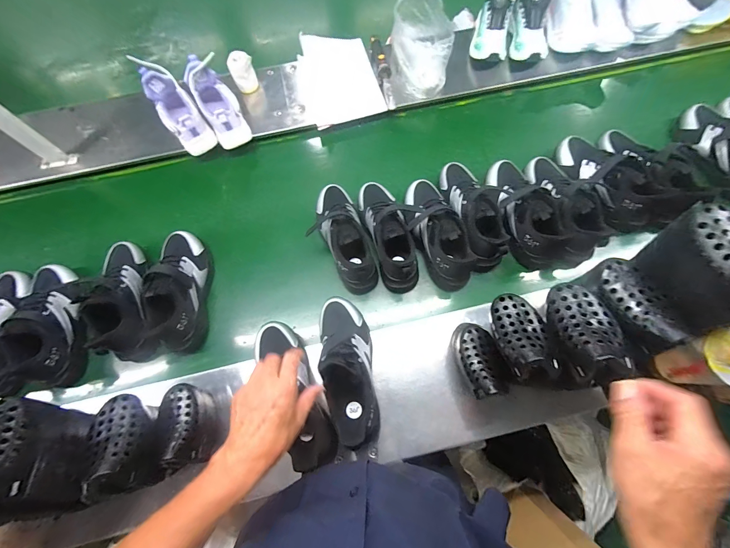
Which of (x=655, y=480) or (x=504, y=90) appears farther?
(x=504, y=90)

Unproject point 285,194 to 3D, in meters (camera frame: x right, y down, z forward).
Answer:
(-0.203, -0.201, 0.787)

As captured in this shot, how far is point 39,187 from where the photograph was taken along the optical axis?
0.808 meters

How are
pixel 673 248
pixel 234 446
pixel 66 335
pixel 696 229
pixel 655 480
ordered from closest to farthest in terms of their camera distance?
pixel 655 480
pixel 234 446
pixel 696 229
pixel 673 248
pixel 66 335

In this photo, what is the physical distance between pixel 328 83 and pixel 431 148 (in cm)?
32.9

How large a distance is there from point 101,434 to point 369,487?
1.299 ft

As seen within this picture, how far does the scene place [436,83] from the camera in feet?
2.607

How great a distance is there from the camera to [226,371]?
61.7cm

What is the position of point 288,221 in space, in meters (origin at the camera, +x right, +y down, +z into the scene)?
(-0.192, -0.130, 0.777)

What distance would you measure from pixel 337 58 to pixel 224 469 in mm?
936

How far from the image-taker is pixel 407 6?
2.564 ft

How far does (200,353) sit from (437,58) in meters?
0.876

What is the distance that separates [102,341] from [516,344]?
0.710 m

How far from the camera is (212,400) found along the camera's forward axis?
600 millimetres

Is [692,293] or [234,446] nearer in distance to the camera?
[234,446]

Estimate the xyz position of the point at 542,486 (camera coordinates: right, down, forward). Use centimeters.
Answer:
(56.0, 66.9, 98.0)

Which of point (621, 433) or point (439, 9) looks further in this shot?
point (439, 9)

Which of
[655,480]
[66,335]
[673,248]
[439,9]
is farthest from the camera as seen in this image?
[439,9]

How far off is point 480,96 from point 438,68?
0.491 ft

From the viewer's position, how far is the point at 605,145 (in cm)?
73.9

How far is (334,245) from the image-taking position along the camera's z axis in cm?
64.5

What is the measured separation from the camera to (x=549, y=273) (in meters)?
0.717

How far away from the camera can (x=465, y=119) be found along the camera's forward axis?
818 mm
